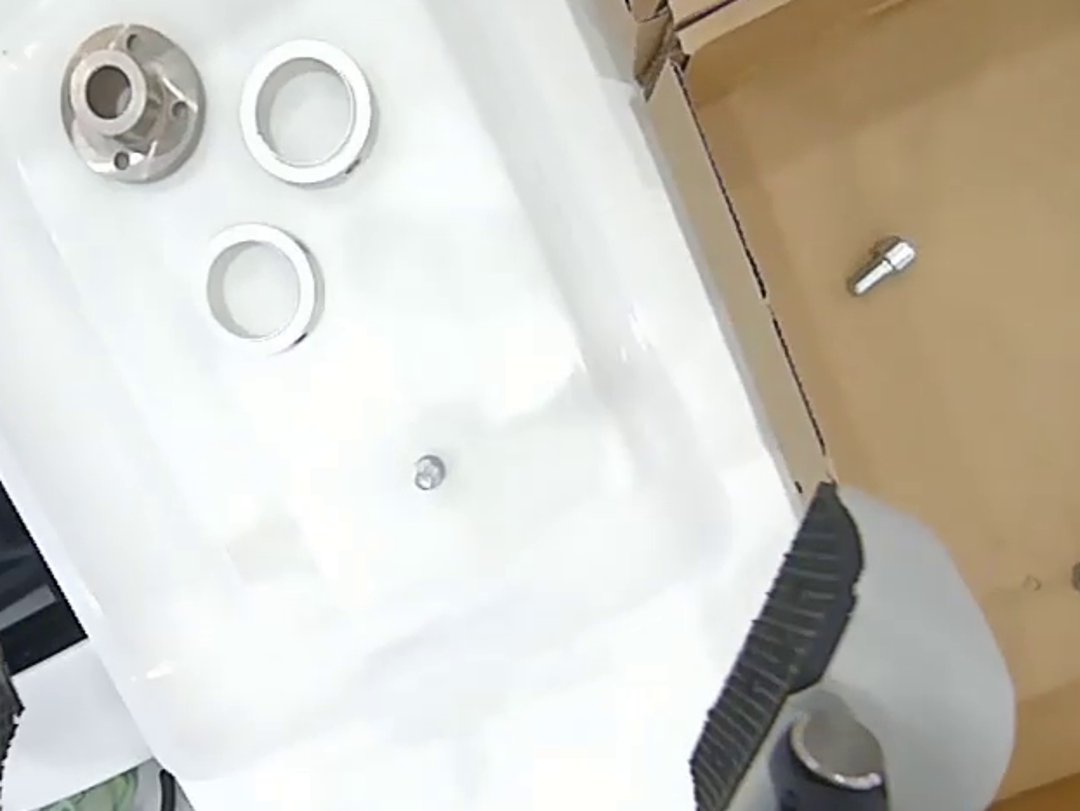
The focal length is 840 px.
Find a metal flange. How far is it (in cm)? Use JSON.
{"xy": [132, 96], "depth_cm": 29.7}
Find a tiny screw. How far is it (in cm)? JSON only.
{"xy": [426, 473], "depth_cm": 33.6}
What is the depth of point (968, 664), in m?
0.09
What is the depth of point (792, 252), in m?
0.29
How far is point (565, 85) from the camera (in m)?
0.29
